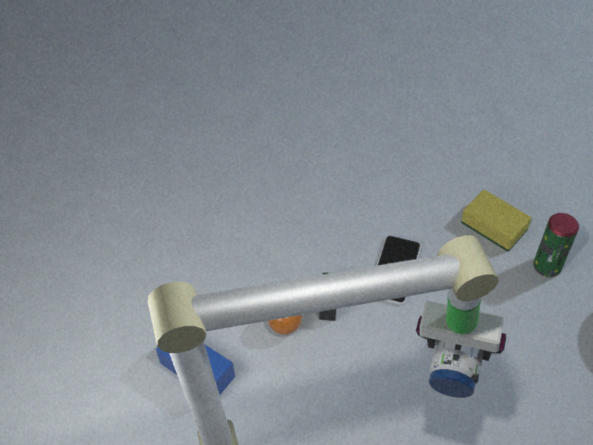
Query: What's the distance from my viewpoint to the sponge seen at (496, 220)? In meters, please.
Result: 1.57 m
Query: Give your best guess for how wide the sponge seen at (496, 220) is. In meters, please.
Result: 0.08 m
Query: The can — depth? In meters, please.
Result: 1.45 m
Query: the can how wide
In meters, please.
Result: 0.05 m
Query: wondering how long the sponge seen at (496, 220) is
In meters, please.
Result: 0.12 m
